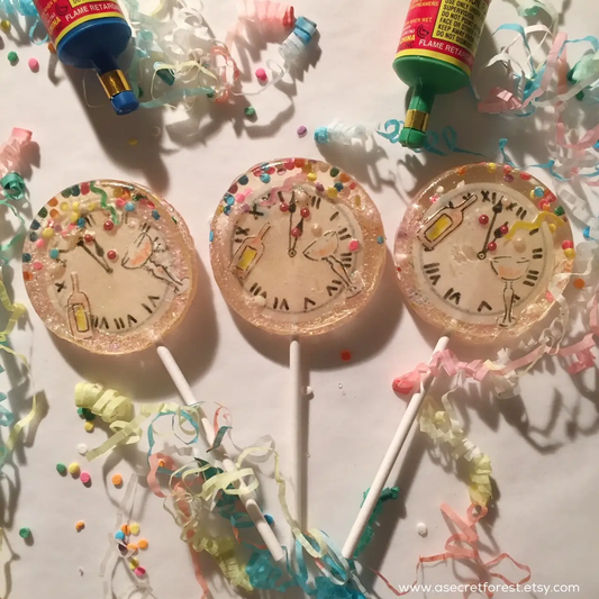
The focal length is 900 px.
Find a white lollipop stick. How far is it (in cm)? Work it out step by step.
Position in the image: (390, 461)
Endpoints: (345, 557), (446, 335)
Size in pixels = sqrt((446 - 345)**2 + (557 - 335)**2) = 244 px
Real size ~ 7.1 cm
Depth = focal length * real size / size in pixels = 900 * 7.1 / 244 = 26.2 cm
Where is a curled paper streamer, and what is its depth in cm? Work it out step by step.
Position in the image: (466, 551)
Endpoints: (377, 572), (529, 568)
Size in pixels = sqrt((529 - 377)**2 + (572 - 568)**2) = 152 px
Real size ~ 4.5 cm
Depth = focal length * real size / size in pixels = 900 * 4.5 / 152 = 26.6 cm
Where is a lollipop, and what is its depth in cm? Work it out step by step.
Position in the image: (474, 271)
Endpoints: (346, 554), (522, 173)
Size in pixels = sqrt((522 - 346)**2 + (554 - 173)**2) = 420 px
Real size ~ 12.3 cm
Depth = focal length * real size / size in pixels = 900 * 12.3 / 420 = 26.4 cm
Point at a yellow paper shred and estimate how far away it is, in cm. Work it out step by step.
Position in the image: (459, 444)
Endpoints: (427, 397), (490, 498)
Size in pixels = sqrt((490 - 427)**2 + (498 - 397)**2) = 119 px
Real size ~ 3.5 cm
Depth = focal length * real size / size in pixels = 900 * 3.5 / 119 = 26.5 cm
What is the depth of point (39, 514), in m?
0.273
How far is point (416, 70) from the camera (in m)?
0.259
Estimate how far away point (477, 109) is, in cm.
27.4
